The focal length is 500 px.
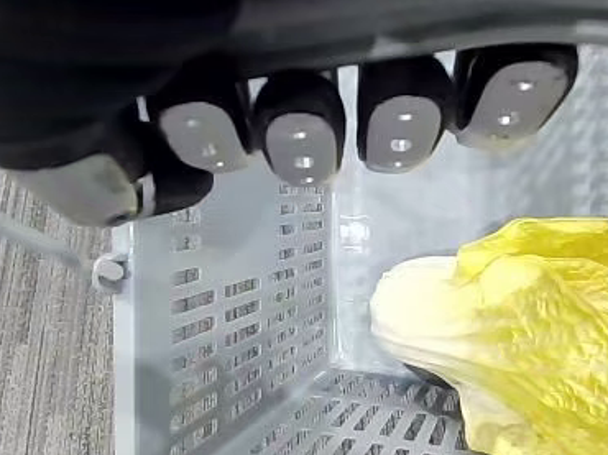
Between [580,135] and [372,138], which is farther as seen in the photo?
[580,135]

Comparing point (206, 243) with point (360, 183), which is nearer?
point (206, 243)

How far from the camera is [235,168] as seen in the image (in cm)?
9.3

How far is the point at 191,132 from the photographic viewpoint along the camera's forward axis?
83 millimetres

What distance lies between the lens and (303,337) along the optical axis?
0.339 metres

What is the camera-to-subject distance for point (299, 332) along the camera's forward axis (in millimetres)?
335

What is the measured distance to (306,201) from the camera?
0.339 metres

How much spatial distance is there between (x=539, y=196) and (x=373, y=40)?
29.2 cm

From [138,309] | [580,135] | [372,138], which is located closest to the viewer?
[372,138]

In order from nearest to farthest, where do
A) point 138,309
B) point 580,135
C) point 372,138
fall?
point 372,138, point 138,309, point 580,135

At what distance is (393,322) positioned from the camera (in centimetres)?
32.2

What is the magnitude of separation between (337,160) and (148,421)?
7.37 inches

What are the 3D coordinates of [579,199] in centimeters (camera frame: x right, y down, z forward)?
(17.5, -1.8, 31.6)

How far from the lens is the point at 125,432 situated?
0.224 metres

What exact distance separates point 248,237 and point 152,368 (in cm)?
9.0

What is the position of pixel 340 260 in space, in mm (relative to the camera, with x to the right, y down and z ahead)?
(28, 24, 378)

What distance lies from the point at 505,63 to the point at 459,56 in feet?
0.033

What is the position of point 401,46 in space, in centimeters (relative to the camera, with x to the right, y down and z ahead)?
(1.4, -2.6, 6.9)

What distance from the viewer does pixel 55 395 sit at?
741 millimetres

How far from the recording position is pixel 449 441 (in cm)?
27.6

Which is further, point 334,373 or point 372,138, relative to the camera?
point 334,373

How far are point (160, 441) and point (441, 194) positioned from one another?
23.4 cm

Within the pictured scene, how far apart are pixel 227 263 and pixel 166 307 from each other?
0.154 feet
